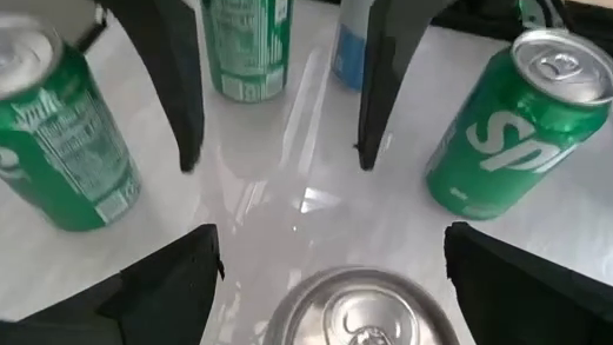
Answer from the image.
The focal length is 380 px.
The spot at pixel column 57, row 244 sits 24 centimetres from the camera.
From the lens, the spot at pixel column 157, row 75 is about 14 centimetres away.
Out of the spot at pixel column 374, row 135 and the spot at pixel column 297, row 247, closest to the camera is the spot at pixel column 374, row 135.
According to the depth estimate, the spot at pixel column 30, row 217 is 25 centimetres from the camera.
